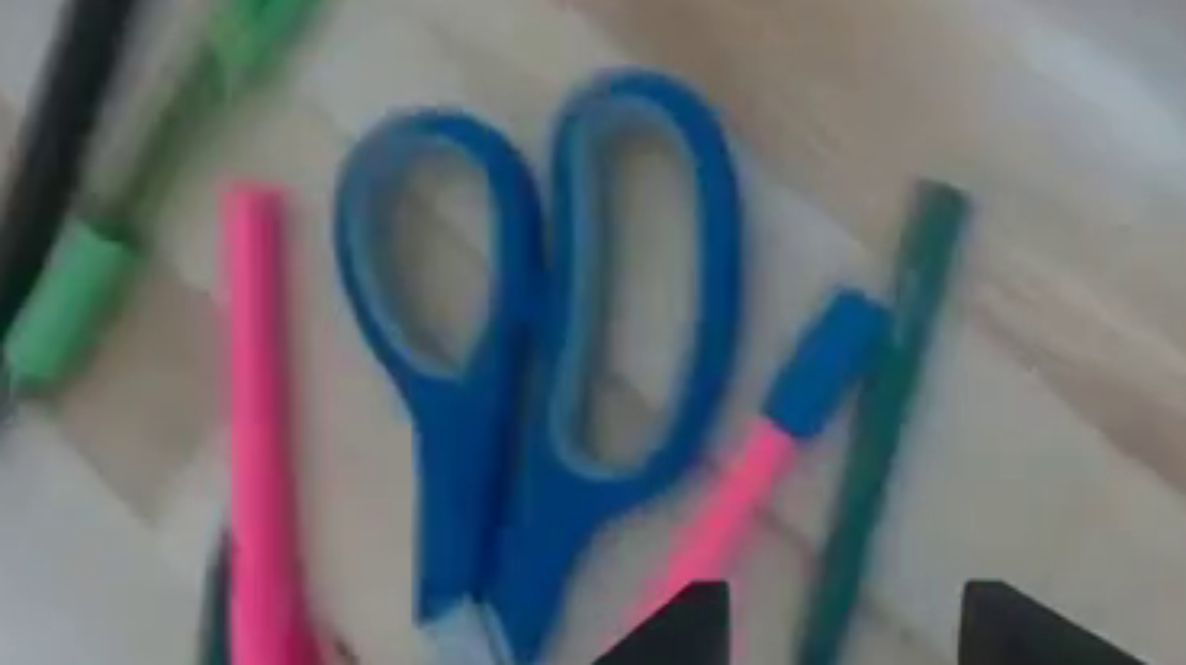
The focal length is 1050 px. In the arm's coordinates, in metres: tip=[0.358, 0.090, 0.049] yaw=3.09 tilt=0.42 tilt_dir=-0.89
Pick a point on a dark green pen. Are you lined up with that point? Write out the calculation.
Dark green pen: pixel (875, 419)
Going straight down, the gripper lands at: (925, 541)
Error right in the image ≈ -0.008 m
Error up in the image ≈ 0.021 m
Image right, in the arm's axes = (cos(yaw), sin(yaw)) = (cos(3.09), sin(3.09)) = (-0.999, 0.052)
Image up, in the arm's axes = (-sin(yaw), cos(yaw)) = (-0.052, -0.999)
Move = error right × image right + error up × image up = -0.008 × (-0.999, 0.052) + 0.021 × (-0.052, -0.999) = (0.007, -0.021) m
New position = tip + move = (0.358, 0.090) + (0.007, -0.021) = (0.365, 0.069) m
Length of the move = √(0.007² + (-0.021)²) = 0.022 m
Lined up (within 0.02 m)? 0.022 ≥ 0.02, so no
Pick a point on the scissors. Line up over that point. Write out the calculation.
Scissors: pixel (515, 390)
Going straight down, the gripper lands at: (925, 541)
Error right in the image ≈ -0.070 m
Error up in the image ≈ 0.024 m
Image right, in the arm's axes = (cos(yaw), sin(yaw)) = (cos(3.09), sin(3.09)) = (-0.999, 0.052)
Image up, in the arm's axes = (-sin(yaw), cos(yaw)) = (-0.052, -0.999)
Move = error right × image right + error up × image up = -0.070 × (-0.999, 0.052) + 0.024 × (-0.052, -0.999) = (0.069, -0.028) m
New position = tip + move = (0.358, 0.090) + (0.069, -0.028) = (0.427, 0.062) m
Length of the move = √(0.069² + (-0.028)²) = 0.074 m
Lined up before the move (within 0.02 m)? 0.074 ≥ 0.02, so no
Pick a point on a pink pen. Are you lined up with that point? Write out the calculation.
Pink pen: pixel (268, 505)
Going straight down, the gripper lands at: (925, 541)
Error right in the image ≈ -0.122 m
Error up in the image ≈ 0.002 m
Image right, in the arm's axes = (cos(yaw), sin(yaw)) = (cos(3.09), sin(3.09)) = (-0.999, 0.052)
Image up, in the arm's axes = (-sin(yaw), cos(yaw)) = (-0.052, -0.999)
Move = error right × image right + error up × image up = -0.122 × (-0.999, 0.052) + 0.002 × (-0.052, -0.999) = (0.122, -0.008) m
New position = tip + move = (0.358, 0.090) + (0.122, -0.008) = (0.480, 0.082) m
Length of the move = √(0.122² + (-0.008)²) = 0.122 m
Lined up (within 0.02 m)? 0.122 ≥ 0.02, so no
